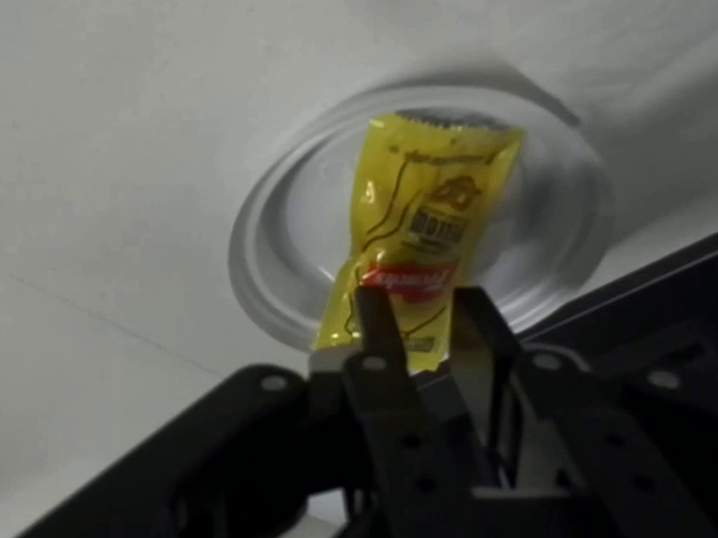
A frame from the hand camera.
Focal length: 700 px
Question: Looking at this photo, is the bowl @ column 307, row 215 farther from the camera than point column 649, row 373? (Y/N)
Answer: Y

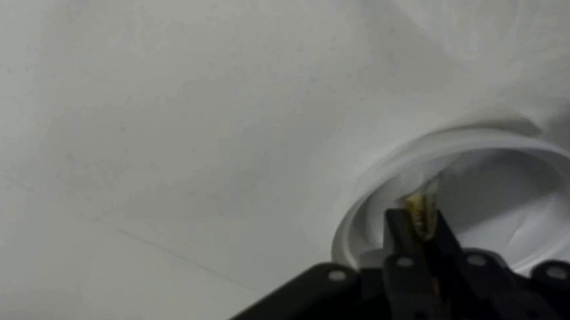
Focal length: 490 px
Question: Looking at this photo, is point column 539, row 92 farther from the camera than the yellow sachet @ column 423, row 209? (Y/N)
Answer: N

